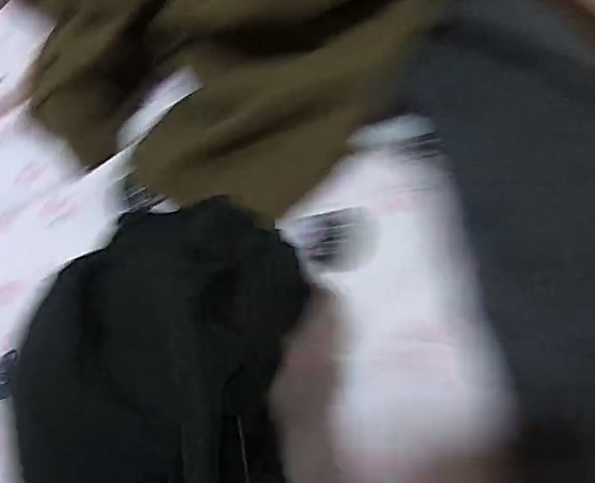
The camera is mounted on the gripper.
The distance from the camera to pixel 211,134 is 251 mm.
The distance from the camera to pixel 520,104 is 222 mm.
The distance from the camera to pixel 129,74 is 286 mm.
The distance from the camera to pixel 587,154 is 202 mm.
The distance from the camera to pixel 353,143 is 246 mm.
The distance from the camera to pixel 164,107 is 281 mm.
